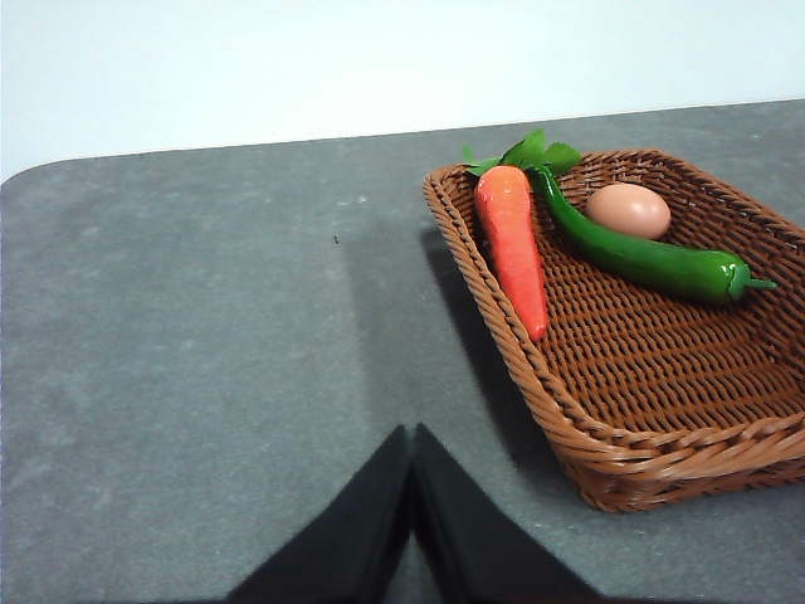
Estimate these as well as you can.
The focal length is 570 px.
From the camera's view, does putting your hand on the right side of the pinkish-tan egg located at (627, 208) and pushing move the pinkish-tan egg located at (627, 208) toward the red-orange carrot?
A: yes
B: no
A
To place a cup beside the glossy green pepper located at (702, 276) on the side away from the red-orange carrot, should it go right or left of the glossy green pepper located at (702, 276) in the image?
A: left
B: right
B
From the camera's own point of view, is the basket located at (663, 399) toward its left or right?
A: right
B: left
A
